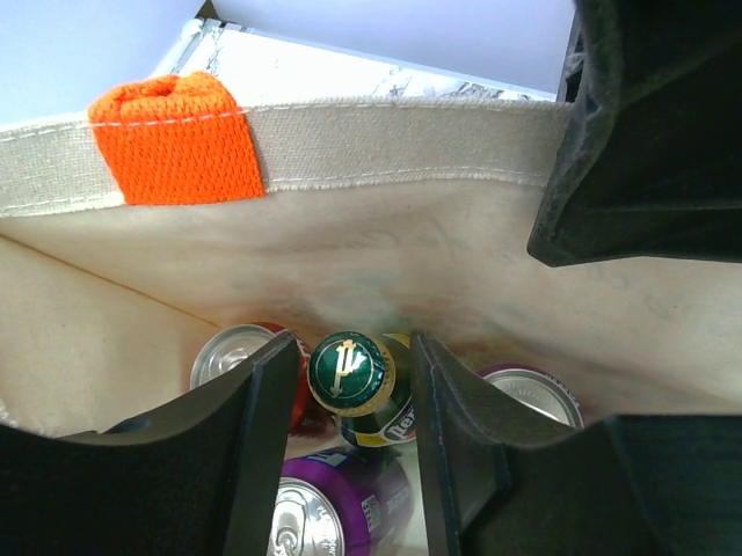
Point to the green bottle, then give the depth in cm. x=348, y=373, 14.4 cm
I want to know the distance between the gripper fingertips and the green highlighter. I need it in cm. not in view
